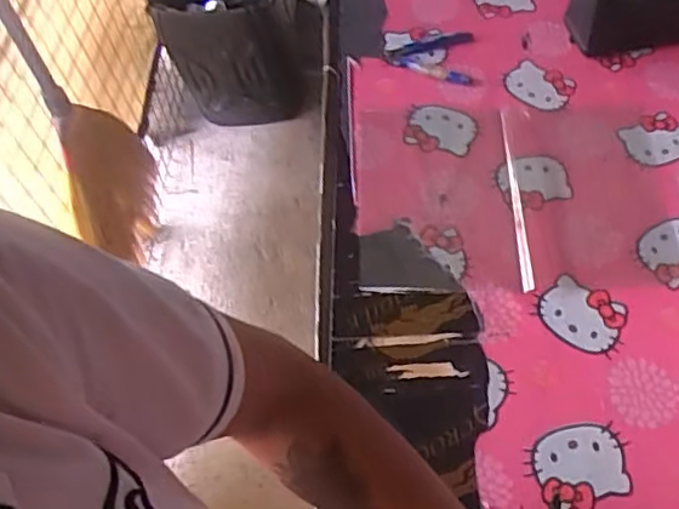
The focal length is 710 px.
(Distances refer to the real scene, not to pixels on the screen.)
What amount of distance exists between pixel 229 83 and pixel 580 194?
138.9cm

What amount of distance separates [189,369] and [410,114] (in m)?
0.56

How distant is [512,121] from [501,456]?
409mm

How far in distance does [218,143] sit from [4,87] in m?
0.92

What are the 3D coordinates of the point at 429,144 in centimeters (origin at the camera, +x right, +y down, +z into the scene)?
(10.4, -12.3, 80.8)

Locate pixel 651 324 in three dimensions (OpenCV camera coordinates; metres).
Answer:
(0.299, 0.066, 0.643)

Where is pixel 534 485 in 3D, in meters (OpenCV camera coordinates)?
(0.162, 0.193, 0.569)

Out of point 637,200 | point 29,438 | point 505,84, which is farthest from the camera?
point 505,84

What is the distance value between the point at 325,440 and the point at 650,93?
0.63m

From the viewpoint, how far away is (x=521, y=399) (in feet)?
2.02

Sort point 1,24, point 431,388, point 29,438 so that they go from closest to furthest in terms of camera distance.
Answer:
point 29,438 < point 431,388 < point 1,24

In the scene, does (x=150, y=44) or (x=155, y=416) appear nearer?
(x=155, y=416)

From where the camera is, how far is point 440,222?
0.74 m

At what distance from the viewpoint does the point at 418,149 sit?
80.9cm

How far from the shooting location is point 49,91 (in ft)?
4.77

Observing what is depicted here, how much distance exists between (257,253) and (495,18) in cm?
106.4

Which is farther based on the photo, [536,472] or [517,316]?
[517,316]

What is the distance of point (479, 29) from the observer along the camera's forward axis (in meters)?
0.92

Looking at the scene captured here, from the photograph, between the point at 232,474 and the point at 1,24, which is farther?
the point at 232,474

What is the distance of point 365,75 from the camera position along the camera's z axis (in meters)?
0.89

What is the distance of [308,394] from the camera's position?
43.7cm

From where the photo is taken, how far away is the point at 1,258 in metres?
0.27

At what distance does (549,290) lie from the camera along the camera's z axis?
677 millimetres
